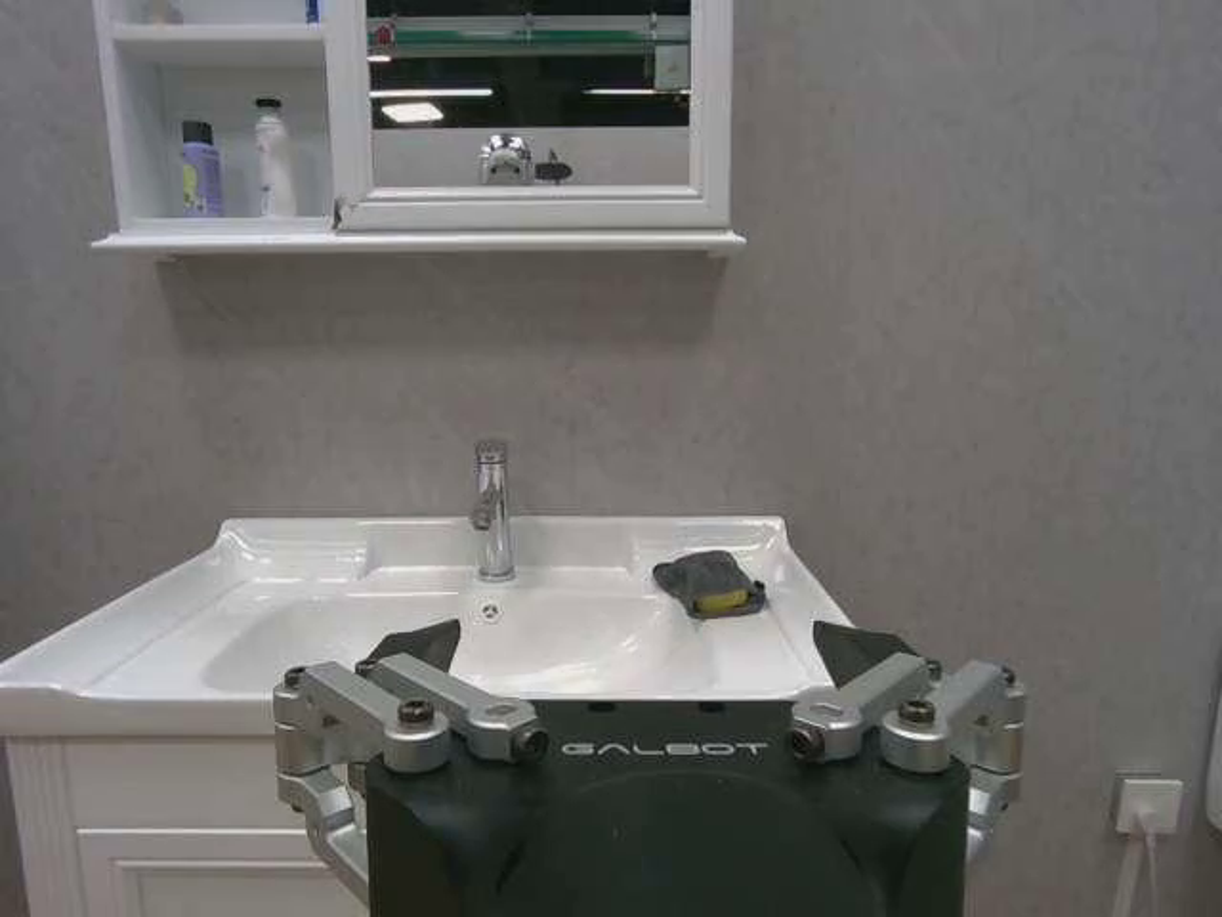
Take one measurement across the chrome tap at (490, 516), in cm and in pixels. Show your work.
True size ≈ 19.7 cm
Edges: (486, 440), (494, 581)
Size in the image = √((494 - 486)² + (581 - 440)²) = 141 px
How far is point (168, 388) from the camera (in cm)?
105.7
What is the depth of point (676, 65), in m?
0.905
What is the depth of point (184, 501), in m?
1.086
